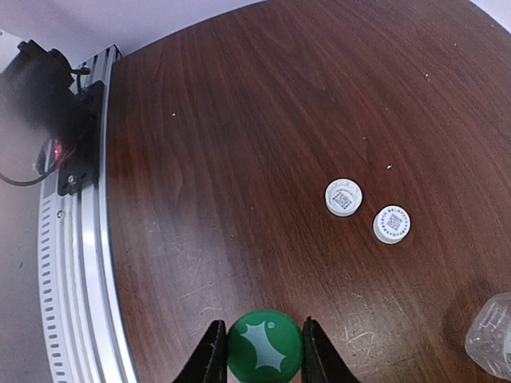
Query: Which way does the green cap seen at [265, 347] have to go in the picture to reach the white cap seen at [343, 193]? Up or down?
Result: Up.
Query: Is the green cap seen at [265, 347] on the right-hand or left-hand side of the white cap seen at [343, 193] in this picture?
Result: Left.
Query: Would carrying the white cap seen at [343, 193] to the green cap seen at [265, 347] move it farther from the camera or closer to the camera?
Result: Closer.
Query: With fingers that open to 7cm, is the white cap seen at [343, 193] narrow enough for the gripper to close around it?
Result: Yes.
